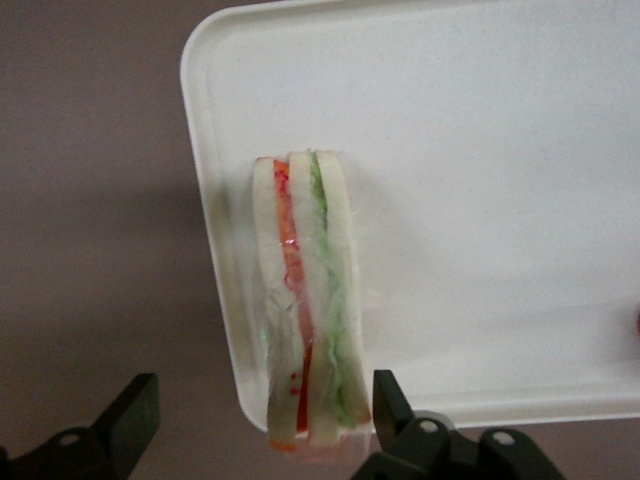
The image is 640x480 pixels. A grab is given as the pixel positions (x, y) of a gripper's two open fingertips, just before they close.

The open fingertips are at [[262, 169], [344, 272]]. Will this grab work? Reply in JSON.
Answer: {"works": false, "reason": "finger_hits_object"}

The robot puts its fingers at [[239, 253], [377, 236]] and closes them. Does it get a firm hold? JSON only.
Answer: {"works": true}

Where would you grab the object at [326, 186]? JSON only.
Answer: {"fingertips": [[239, 294], [378, 279]]}

